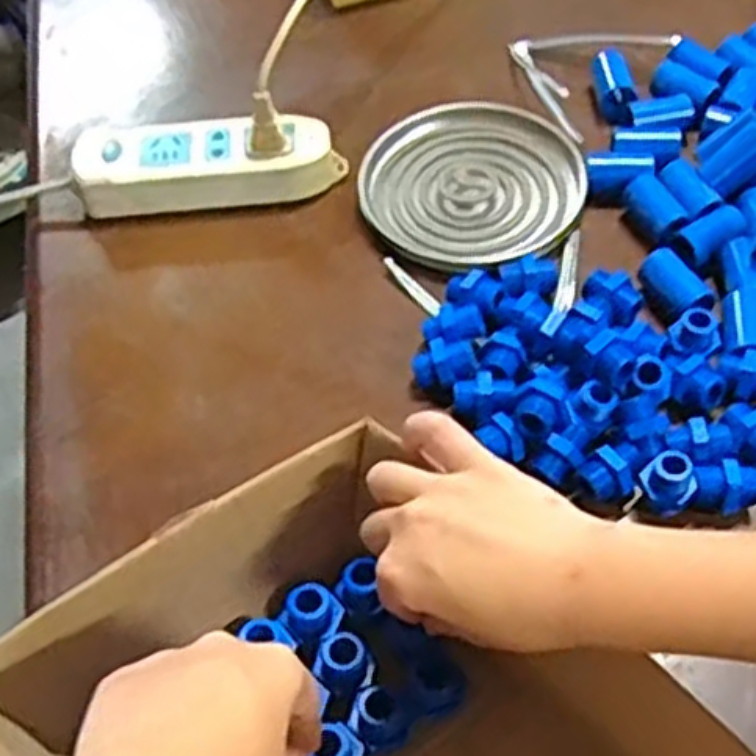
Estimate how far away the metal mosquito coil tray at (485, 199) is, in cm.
68.1
